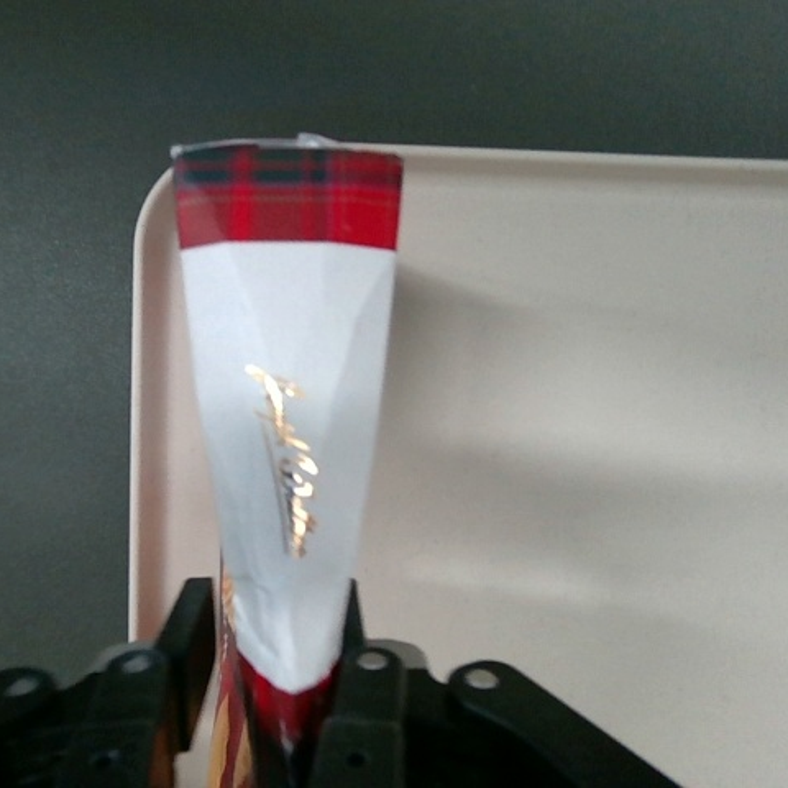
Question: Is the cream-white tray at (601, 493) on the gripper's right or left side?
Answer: Right, no doubt.

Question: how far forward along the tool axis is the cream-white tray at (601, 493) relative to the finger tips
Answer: 5.6 centimetres forward.

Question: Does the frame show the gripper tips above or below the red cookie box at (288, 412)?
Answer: In the frame, the gripper tips are below the red cookie box at (288, 412).

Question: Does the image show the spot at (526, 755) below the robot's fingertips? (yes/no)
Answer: Yes.

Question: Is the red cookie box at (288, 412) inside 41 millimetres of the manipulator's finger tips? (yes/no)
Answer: no

